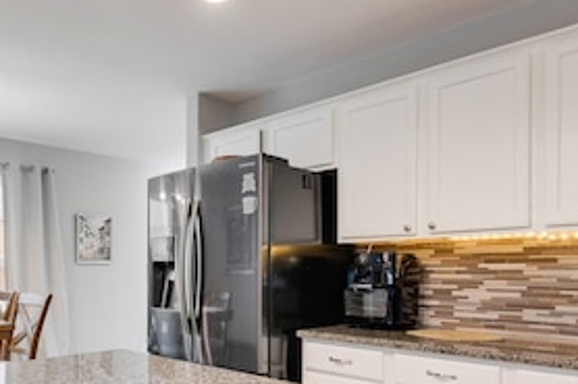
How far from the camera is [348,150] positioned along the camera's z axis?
2.97m

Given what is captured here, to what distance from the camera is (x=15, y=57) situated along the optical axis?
294 centimetres

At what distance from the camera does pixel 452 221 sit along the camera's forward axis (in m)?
2.60

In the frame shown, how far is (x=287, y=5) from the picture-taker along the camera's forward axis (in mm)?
2661

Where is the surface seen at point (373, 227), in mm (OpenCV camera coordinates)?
(393, 195, 2829)

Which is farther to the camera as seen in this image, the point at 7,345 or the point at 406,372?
the point at 7,345

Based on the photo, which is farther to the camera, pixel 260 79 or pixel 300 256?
pixel 260 79

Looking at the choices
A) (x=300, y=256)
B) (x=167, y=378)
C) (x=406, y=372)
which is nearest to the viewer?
(x=167, y=378)

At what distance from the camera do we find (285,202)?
280 centimetres

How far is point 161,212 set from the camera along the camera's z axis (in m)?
3.18

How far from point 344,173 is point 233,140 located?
2.76 ft

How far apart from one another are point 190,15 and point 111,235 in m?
3.44

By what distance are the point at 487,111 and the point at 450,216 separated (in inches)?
18.3

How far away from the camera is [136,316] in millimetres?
5687

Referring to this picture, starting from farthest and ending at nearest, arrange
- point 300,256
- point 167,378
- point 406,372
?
1. point 300,256
2. point 406,372
3. point 167,378

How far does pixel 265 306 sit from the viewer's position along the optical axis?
2.61 m

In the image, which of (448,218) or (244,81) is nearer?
(448,218)

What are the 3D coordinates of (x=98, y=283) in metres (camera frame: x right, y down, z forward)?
(-2.03, 0.97, 5.34)

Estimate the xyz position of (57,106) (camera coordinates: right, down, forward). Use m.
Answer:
(-1.74, -0.64, 3.85)

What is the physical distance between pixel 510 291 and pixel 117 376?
197 cm

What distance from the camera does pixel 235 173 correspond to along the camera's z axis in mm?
2800

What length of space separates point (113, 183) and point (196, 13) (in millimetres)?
3354

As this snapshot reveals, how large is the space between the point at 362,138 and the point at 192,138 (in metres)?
1.29
